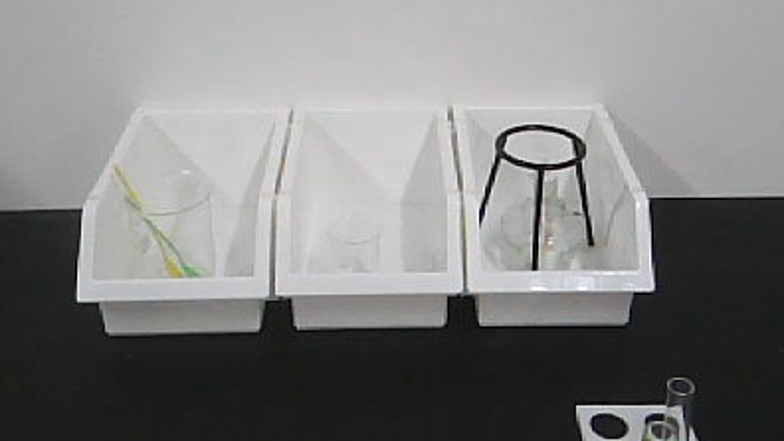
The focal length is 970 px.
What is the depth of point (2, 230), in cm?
99.9
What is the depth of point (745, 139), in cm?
101.3
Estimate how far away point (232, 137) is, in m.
0.971
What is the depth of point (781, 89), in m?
0.995
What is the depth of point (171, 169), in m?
0.981
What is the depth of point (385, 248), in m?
0.928
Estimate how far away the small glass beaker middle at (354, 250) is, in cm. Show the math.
Edges: (327, 250), (381, 250)
Real size ≈ 5.2 cm
Size in the image = 381 − 327 = 54 px
Distance = focal length × real size ÷ size in the image = 970 × 5.2 ÷ 54 = 93.4 cm
